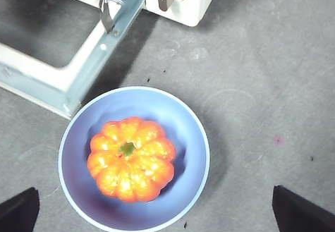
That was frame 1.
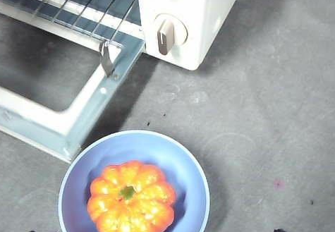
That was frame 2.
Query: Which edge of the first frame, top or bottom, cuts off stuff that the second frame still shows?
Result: Top
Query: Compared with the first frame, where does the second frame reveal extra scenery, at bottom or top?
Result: Top
